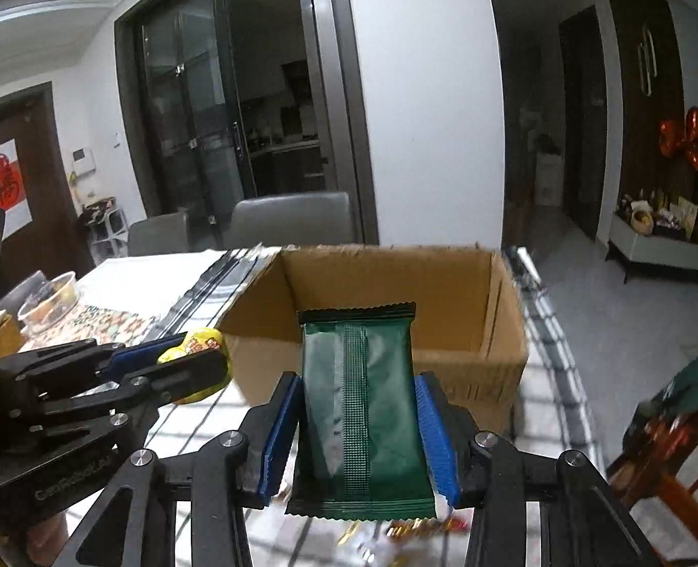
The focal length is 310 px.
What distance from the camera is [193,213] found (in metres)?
1.882

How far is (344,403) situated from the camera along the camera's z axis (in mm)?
113

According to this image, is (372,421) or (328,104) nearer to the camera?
(372,421)

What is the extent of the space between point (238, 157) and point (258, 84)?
2.429 meters

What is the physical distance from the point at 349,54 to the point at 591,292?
6.273 feet

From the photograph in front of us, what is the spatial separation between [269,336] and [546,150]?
3654 mm

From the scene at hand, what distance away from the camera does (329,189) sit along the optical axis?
5.628 ft

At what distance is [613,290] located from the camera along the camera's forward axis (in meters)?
1.537

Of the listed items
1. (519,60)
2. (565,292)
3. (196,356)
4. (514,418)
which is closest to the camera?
(196,356)

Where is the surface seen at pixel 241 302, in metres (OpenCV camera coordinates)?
(-0.098, 0.017, 0.275)

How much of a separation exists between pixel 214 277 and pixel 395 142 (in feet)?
3.216

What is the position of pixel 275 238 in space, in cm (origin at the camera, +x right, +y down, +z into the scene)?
(-19.1, -11.9, 80.2)

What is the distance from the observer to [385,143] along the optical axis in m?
1.280

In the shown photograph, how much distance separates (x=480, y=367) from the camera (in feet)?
0.567

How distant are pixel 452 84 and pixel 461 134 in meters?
0.225

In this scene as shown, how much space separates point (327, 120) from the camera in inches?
60.01

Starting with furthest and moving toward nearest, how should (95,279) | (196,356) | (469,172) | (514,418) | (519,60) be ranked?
(519,60) > (469,172) > (95,279) > (514,418) > (196,356)

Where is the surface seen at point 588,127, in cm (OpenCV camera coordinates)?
(212.3, -143.5, 195.2)

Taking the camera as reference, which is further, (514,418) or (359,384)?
(514,418)

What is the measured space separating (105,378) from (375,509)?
13.7 cm

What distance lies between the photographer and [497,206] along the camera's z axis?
129.2 cm

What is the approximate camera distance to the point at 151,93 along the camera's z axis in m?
1.464

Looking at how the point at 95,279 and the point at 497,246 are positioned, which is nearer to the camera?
the point at 95,279
